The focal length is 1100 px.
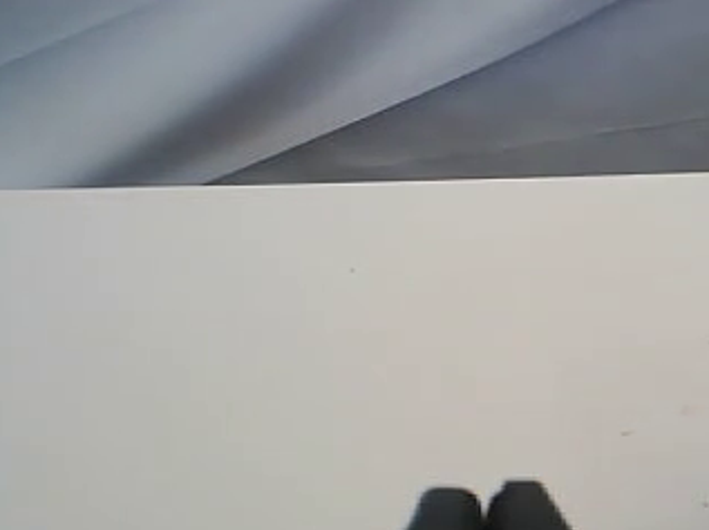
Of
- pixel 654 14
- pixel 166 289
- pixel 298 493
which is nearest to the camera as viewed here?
pixel 298 493

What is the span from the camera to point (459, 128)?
115.0cm

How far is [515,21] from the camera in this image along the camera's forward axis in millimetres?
1103

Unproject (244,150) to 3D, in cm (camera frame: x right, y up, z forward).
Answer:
(-11.3, 11.9, 117.8)

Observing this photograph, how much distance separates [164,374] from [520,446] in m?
0.175

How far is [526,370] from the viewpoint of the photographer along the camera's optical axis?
50.1 centimetres

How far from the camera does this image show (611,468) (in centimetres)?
43.2

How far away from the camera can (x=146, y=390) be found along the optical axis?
0.514m

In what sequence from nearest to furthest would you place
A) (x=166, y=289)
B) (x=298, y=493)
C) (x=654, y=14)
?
(x=298, y=493)
(x=166, y=289)
(x=654, y=14)

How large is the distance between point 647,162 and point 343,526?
0.835m

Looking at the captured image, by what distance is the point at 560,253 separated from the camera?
60.1 centimetres

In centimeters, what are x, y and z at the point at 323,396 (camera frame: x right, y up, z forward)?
(-1.4, -5.9, 49.5)

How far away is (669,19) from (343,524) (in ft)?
2.726

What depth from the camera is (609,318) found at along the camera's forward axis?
535 mm

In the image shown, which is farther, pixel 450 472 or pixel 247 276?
pixel 247 276

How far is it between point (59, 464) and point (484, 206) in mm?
301

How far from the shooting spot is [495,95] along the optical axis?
1.135 metres

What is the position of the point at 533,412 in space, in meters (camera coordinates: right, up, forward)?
(0.077, -0.064, 0.471)

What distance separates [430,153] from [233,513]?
0.773 m

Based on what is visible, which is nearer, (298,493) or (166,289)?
(298,493)

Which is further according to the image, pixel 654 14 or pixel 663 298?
pixel 654 14

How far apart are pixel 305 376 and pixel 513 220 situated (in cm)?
19.2

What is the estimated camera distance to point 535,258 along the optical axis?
59.8cm
